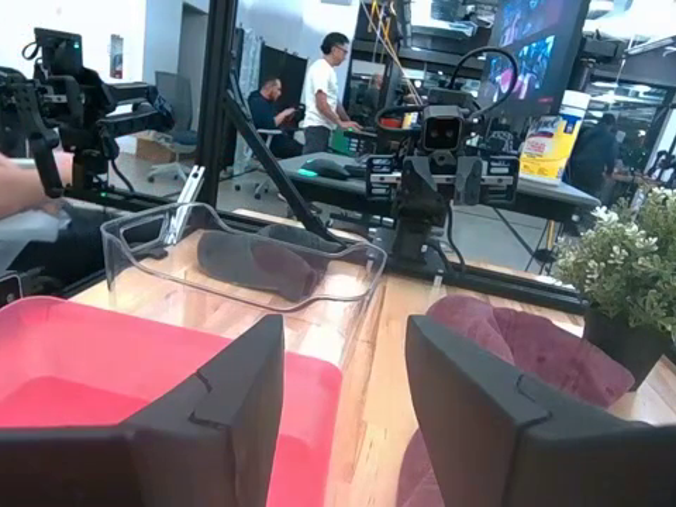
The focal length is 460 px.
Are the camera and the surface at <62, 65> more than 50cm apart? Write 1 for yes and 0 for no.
1
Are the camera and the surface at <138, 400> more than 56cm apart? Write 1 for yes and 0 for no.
0
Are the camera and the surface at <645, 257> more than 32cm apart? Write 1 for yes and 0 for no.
1
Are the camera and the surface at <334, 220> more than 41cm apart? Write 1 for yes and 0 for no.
1
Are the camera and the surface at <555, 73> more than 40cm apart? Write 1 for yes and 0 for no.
1
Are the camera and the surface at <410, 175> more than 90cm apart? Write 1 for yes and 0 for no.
0
